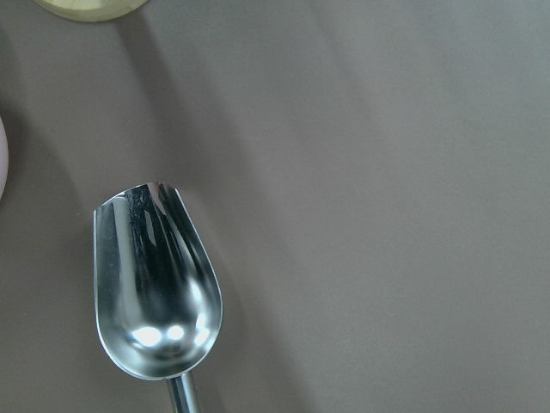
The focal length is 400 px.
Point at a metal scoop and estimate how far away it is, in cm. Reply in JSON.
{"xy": [159, 284], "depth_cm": 30.3}
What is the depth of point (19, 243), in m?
0.336
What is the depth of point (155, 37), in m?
0.318
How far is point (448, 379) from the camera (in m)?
0.322
